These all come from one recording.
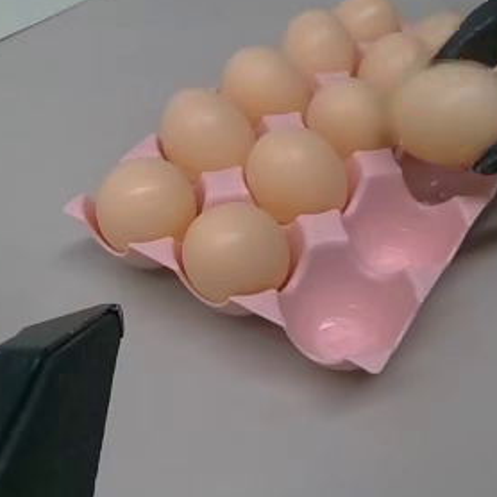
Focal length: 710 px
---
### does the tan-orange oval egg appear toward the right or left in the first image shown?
left

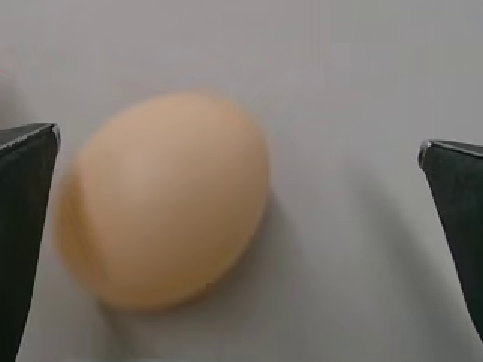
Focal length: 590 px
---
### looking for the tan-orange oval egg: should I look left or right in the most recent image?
left

